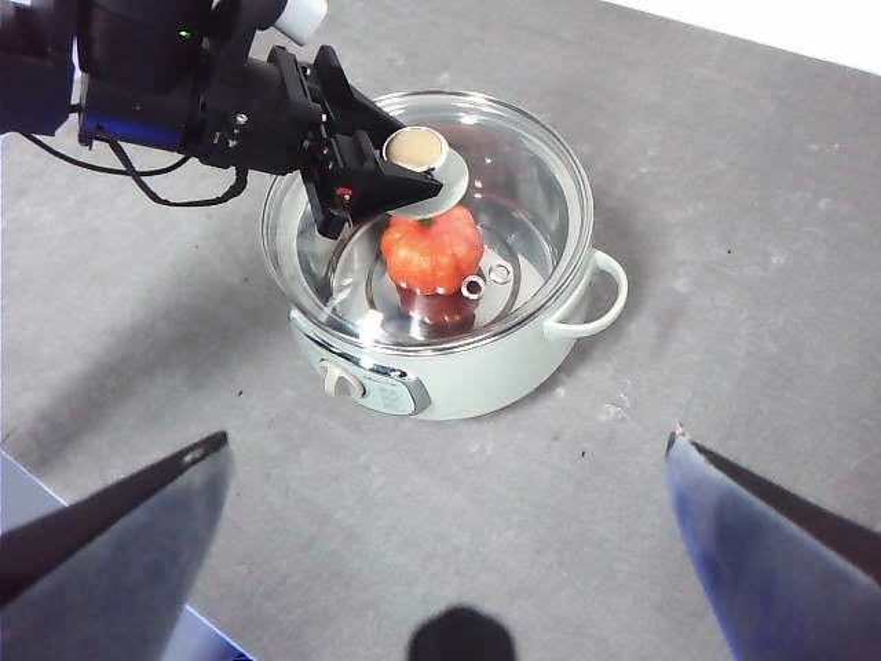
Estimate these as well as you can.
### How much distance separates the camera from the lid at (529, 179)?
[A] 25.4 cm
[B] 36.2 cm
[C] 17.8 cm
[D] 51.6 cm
[D]

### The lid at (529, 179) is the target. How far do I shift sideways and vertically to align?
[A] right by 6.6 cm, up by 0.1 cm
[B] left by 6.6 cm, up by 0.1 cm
[A]

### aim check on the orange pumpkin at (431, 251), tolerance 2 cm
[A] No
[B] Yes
[A]

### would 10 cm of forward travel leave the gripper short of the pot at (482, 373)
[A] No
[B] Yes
[B]

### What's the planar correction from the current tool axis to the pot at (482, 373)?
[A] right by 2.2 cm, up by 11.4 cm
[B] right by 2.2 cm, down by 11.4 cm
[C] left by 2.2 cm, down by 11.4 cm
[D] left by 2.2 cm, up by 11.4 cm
[B]

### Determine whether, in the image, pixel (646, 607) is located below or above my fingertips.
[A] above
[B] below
[B]

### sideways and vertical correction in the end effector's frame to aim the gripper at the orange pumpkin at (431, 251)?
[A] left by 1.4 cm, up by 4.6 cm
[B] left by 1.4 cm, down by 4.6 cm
[B]

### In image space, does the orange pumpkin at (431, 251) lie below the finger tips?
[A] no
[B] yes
[A]

